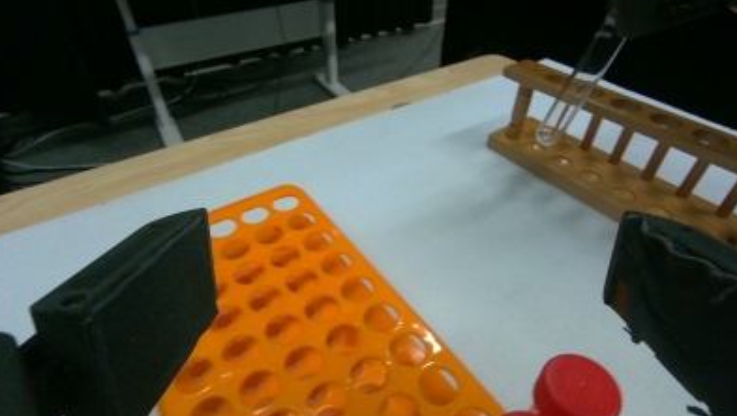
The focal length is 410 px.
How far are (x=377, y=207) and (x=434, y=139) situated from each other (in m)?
0.126

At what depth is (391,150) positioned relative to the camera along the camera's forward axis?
1.368 feet

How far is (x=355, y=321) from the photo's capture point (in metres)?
0.208

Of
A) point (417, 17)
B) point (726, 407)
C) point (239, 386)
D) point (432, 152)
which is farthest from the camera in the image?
point (417, 17)

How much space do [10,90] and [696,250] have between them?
6.697 ft

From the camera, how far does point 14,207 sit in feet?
1.246

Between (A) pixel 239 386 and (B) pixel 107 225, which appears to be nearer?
(A) pixel 239 386

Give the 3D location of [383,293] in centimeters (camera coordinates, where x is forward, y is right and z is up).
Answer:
(22.3, 0.8, -4.7)

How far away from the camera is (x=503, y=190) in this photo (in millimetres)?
369

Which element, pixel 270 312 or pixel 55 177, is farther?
pixel 55 177

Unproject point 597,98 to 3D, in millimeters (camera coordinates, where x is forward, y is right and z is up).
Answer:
(322, 182, 87)

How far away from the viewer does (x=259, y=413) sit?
175 mm

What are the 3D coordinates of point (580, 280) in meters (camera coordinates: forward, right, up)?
(0.291, 0.153, -0.052)

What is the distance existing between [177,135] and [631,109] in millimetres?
1591

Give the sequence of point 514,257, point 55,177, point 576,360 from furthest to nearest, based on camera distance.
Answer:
point 55,177 > point 514,257 > point 576,360

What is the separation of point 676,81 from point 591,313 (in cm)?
83.6

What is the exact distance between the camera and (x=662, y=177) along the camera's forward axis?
1.246 ft

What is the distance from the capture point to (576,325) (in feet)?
0.862

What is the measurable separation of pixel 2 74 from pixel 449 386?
76.08 inches

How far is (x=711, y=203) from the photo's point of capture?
0.333 m

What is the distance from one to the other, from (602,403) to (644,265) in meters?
0.051

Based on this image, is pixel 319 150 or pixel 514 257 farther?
pixel 319 150

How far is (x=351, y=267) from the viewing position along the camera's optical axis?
0.778ft
